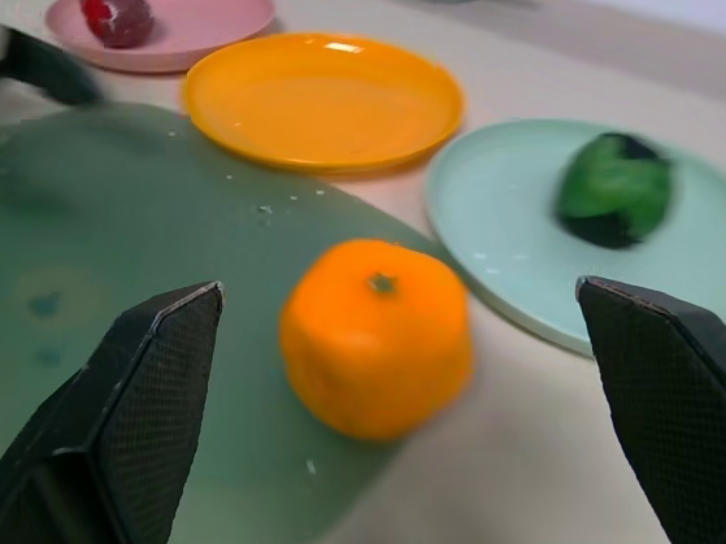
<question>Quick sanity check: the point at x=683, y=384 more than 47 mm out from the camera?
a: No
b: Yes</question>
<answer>b</answer>
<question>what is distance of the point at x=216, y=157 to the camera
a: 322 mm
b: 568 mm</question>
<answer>a</answer>
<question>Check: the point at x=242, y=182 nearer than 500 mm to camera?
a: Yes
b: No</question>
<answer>a</answer>
